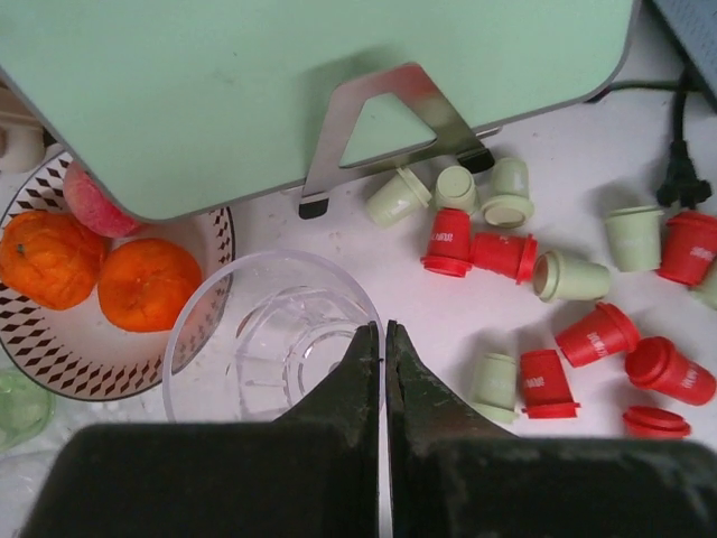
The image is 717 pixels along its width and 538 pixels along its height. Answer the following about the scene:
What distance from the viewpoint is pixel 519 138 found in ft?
1.075

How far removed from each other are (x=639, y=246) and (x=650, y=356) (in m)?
0.071

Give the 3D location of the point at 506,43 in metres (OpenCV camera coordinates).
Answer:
(0.083, -0.128, 0.245)

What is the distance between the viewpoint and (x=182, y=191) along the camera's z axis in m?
0.293

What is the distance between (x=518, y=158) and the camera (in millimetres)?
326

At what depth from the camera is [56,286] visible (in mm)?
313

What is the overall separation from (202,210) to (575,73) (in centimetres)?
25.7

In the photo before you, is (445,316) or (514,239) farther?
(445,316)

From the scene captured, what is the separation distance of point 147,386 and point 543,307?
28.4 centimetres

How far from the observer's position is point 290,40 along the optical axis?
0.228 meters

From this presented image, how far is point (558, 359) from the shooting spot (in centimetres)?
28.1

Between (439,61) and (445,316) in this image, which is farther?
(445,316)

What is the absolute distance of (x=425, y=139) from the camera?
0.935ft

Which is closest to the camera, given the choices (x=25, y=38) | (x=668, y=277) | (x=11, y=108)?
(x=25, y=38)

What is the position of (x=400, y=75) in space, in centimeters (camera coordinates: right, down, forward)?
(1.9, -9.1, 20.4)

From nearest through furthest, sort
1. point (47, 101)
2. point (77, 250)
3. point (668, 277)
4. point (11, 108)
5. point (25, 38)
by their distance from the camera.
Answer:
point (25, 38) → point (47, 101) → point (668, 277) → point (77, 250) → point (11, 108)

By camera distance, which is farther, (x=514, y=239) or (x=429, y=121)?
(x=514, y=239)

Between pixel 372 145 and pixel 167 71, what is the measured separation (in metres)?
0.124

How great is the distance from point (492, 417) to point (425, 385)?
0.662 ft

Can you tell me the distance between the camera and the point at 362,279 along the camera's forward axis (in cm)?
33.1

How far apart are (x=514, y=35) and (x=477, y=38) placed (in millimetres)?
21

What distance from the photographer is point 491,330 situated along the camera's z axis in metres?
0.311

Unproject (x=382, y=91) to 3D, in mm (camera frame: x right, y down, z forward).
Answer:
(11, -87, 213)
